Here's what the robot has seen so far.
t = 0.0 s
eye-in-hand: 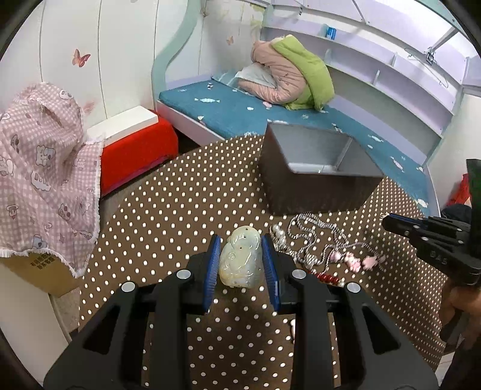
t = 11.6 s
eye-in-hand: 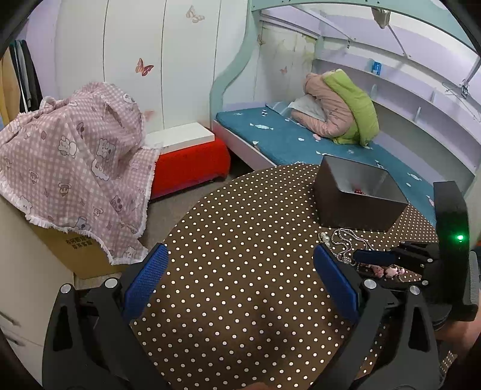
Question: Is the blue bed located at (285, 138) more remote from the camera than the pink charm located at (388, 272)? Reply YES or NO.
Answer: YES

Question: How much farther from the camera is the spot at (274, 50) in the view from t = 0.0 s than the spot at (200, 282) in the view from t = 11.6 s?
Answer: 816 millimetres

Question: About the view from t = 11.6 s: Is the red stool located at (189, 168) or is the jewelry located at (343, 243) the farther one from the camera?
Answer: The red stool

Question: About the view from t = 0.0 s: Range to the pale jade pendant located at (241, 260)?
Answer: 107 millimetres

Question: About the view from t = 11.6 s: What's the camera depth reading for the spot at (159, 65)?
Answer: 922 millimetres

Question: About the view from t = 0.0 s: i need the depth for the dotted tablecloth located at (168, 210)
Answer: 193 millimetres

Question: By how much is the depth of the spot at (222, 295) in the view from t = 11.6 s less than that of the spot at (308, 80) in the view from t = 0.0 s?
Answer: 848 millimetres

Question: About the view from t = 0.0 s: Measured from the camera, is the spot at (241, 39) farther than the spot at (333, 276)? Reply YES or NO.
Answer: YES

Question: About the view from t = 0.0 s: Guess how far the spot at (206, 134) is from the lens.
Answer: 924 millimetres

